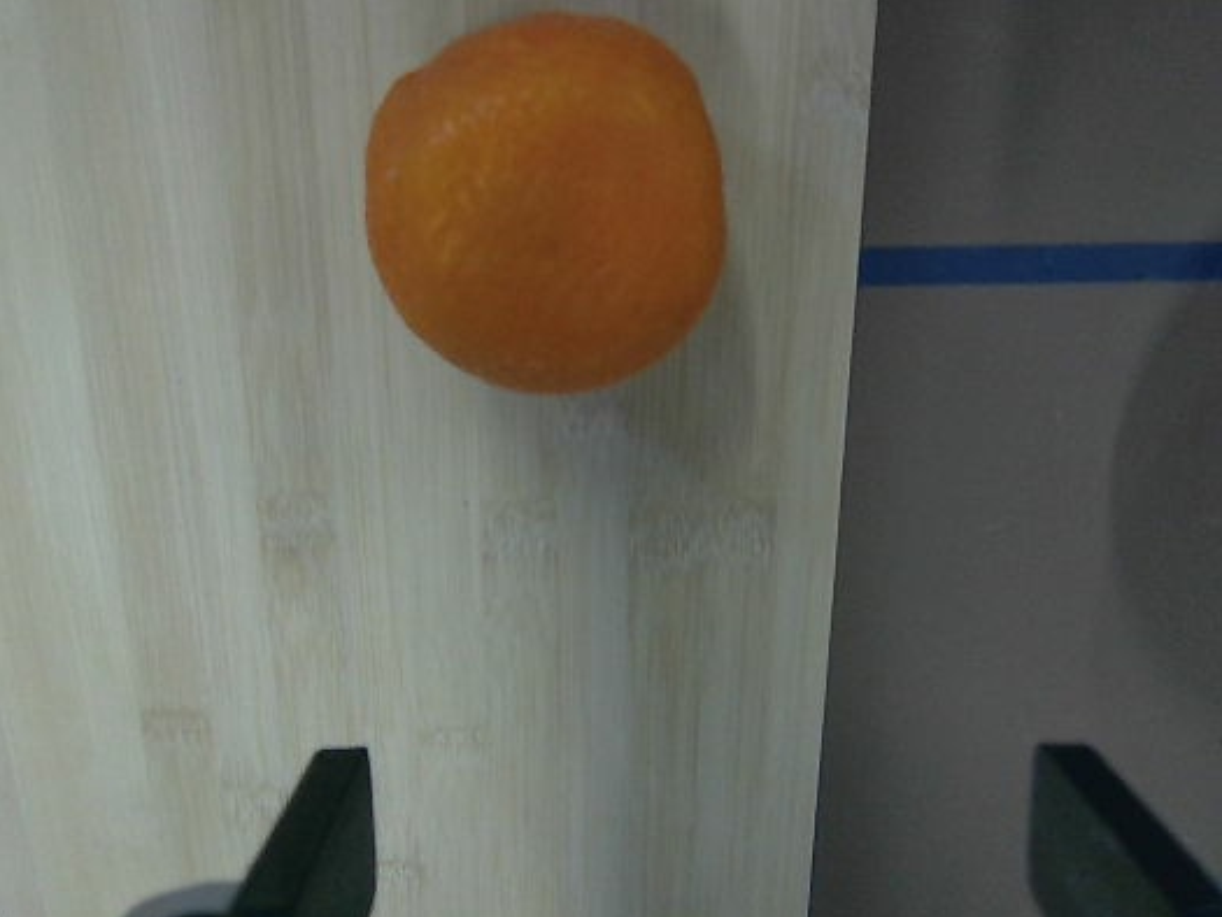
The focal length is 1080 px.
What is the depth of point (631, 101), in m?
0.193
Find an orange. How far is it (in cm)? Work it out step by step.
Pixel: (548, 210)
Endpoints: (366, 216), (719, 191)
Size in pixels = √((719 - 366)² + (216 - 191)²) = 354 px
Actual size ≈ 6.6 cm
Depth = focal length × actual size / size in pixels = 1080 × 6.6 / 354 = 20.1 cm
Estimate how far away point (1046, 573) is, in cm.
29.6
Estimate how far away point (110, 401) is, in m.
0.268
